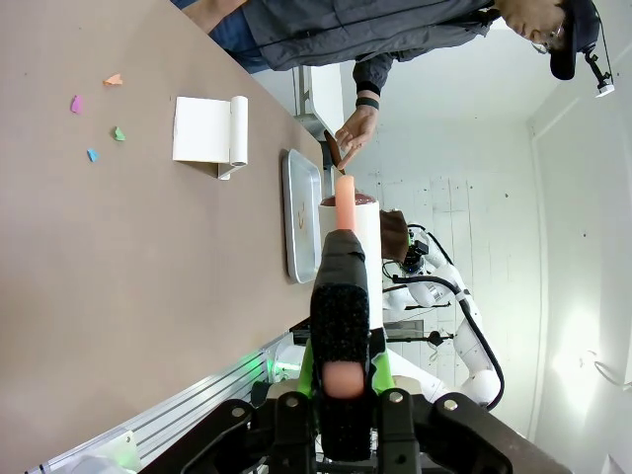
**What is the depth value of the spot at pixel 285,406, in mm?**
Seen from the camera, the spot at pixel 285,406 lies at a depth of 95 millimeters.

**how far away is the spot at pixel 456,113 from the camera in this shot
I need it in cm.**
In camera coordinates, the spot at pixel 456,113 has a depth of 324.3 centimeters.

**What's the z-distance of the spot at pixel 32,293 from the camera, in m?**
From where the picture was taken, the spot at pixel 32,293 is about 0.258 meters away.

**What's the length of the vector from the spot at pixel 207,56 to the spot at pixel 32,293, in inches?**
The straight-line distance between the spot at pixel 207,56 and the spot at pixel 32,293 is 19.5 inches.

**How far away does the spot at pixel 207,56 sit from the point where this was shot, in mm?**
From where the picture was taken, the spot at pixel 207,56 is about 568 millimeters away.

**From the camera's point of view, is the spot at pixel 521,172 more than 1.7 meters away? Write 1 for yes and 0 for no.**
1

